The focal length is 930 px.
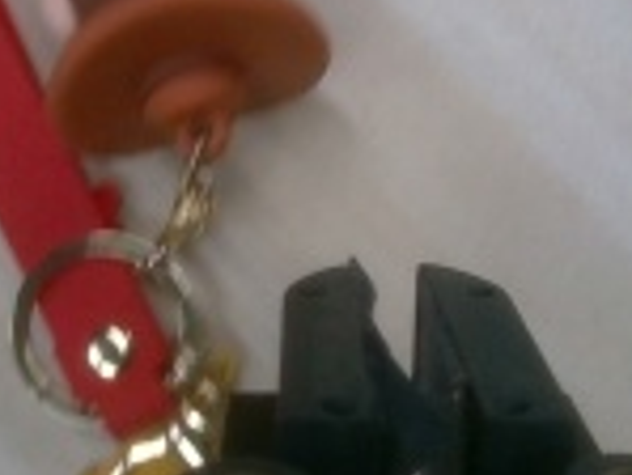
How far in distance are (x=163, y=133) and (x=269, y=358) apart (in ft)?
0.13

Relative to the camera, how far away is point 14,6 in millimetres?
160

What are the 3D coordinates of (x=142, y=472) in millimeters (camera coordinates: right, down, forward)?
(-28, 38, 148)

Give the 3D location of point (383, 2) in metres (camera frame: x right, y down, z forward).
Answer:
(0.011, -0.038, 0.150)

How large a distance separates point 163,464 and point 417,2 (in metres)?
0.09

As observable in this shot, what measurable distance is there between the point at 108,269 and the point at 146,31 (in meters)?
0.04

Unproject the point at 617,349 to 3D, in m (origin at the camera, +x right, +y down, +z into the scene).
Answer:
(0.046, 0.017, 0.142)

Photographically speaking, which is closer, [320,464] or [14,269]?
[320,464]

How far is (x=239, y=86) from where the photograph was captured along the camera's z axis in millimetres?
131

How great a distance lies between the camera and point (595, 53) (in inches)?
5.70

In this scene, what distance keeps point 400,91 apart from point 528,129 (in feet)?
0.07

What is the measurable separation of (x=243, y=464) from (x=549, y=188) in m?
0.09

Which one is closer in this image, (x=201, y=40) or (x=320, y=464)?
(x=320, y=464)

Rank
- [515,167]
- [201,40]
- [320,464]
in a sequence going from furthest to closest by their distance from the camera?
1. [515,167]
2. [201,40]
3. [320,464]

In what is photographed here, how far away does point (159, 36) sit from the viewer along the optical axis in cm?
12.3

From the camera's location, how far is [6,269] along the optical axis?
0.16m

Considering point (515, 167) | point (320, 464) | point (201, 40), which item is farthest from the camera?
point (515, 167)

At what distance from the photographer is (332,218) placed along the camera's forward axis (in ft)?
0.49

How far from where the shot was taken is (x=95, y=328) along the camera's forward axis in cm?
14.6

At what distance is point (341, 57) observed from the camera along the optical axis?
151mm

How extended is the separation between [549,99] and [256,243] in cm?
5.2

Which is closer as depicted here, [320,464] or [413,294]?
[320,464]

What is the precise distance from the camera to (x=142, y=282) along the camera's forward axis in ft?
0.49
